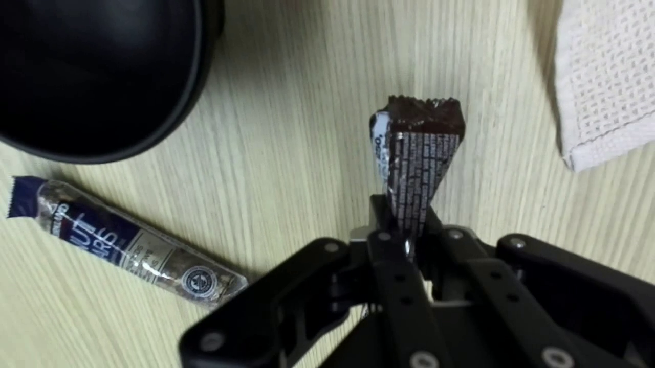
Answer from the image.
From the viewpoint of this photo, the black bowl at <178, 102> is 13.4 cm away.
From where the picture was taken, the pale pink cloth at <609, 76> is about 16.8 cm away.
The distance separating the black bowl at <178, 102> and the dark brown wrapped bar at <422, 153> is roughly 8.8 cm.
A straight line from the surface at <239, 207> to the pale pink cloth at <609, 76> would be 20.1 cm long.
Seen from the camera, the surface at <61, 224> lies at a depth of 21.7 cm.
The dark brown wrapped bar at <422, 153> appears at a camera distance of 13.1 cm.
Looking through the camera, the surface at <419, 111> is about 13.0 cm away.
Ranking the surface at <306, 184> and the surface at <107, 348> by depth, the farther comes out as the surface at <107, 348>.
